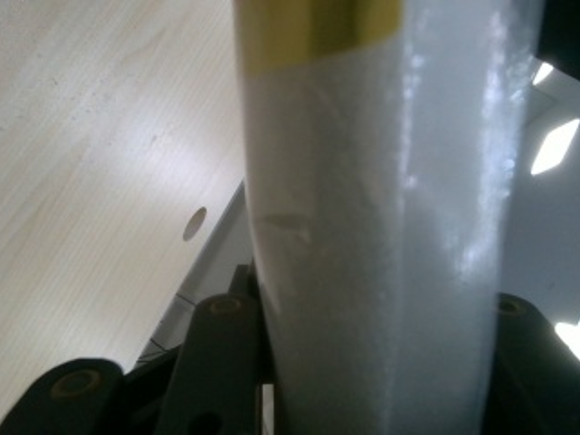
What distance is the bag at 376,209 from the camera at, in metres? Estimated at 0.056 m.
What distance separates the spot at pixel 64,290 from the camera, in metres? Roughly 0.315 m.
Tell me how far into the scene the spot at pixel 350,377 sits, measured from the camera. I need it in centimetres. 6.1 cm, roughly.
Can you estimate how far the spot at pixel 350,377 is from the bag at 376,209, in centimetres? Estimated: 2.7 cm.
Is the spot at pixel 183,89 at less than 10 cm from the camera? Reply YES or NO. NO
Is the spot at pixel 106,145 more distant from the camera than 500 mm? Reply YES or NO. NO
